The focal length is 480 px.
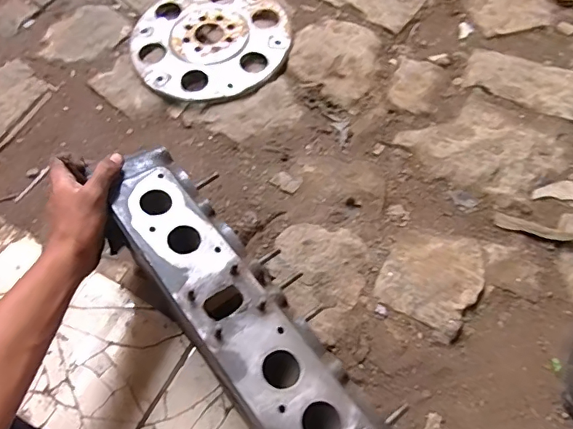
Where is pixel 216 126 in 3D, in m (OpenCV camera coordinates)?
(-0.111, -0.135, 0.745)

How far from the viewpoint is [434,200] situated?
0.70 meters

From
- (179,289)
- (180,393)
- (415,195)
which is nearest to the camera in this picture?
(179,289)

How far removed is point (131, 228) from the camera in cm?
47.2

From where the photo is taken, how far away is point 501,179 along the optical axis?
70.6 cm

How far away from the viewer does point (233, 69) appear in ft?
2.54

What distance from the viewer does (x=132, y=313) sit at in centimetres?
61.6

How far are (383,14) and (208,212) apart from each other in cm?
53.6

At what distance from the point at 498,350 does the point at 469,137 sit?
305mm

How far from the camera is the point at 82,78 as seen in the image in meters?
0.79

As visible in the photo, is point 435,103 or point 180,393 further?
point 435,103

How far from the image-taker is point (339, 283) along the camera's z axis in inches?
24.09

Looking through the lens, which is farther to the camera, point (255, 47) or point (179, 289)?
point (255, 47)

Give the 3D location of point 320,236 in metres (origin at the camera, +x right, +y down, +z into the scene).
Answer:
(0.043, 0.029, 0.635)

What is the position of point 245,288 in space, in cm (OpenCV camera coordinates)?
(-4.1, 7.1, 46.1)

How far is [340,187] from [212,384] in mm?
314

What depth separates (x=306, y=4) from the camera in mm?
863

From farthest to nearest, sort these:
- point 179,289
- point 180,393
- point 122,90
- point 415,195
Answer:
1. point 122,90
2. point 415,195
3. point 180,393
4. point 179,289

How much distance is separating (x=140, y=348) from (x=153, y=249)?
0.655ft

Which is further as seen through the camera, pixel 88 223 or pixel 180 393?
pixel 180 393

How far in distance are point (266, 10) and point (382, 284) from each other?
0.51m

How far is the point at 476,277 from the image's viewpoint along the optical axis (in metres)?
0.63

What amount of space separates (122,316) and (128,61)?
436 millimetres
